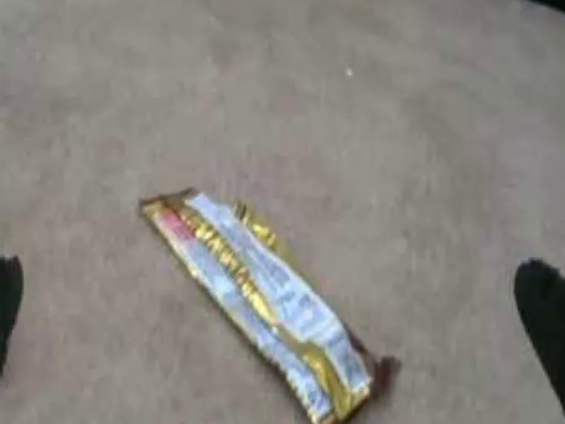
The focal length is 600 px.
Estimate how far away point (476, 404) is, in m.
0.395
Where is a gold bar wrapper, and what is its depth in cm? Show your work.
Location: (227, 244)
Opposite edges: (193, 190), (361, 404)
Size in pixels = sqrt((361 - 193)**2 + (404 - 190)**2) = 272 px
Physical size ~ 18.6 cm
Distance from the camera = focal length * physical size / size in pixels = 600 * 18.6 / 272 = 41.0 cm
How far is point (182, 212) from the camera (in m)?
0.453
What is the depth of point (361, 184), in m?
0.544
